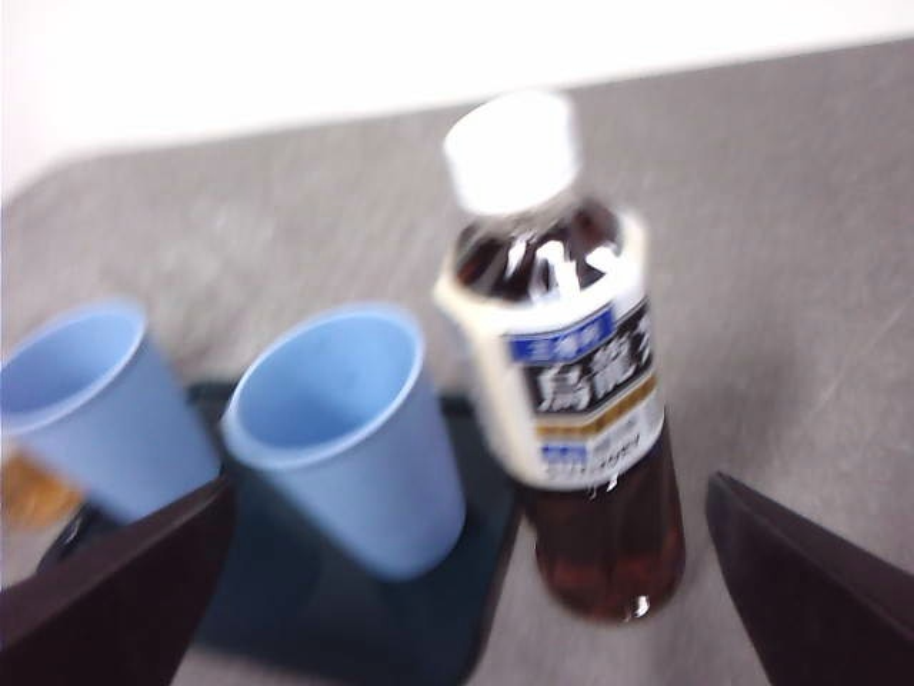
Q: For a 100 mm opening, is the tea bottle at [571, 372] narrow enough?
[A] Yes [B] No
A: A
